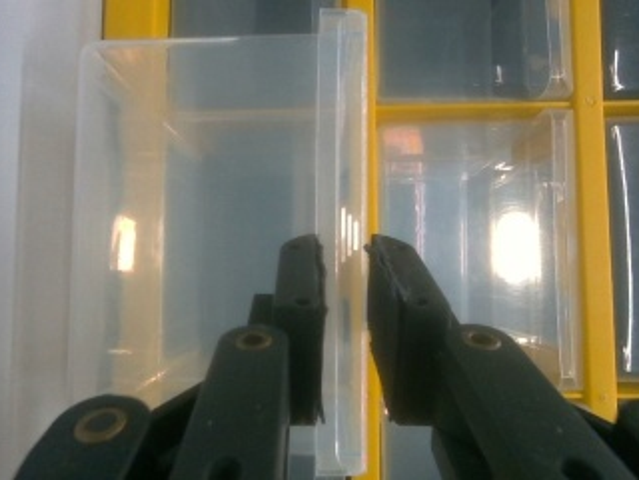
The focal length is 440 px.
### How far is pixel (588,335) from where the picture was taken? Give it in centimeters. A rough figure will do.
18 cm

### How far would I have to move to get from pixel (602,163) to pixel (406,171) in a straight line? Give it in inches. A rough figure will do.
3 in

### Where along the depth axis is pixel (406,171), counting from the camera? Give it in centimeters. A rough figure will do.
20 cm

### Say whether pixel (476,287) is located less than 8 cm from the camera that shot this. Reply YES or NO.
NO

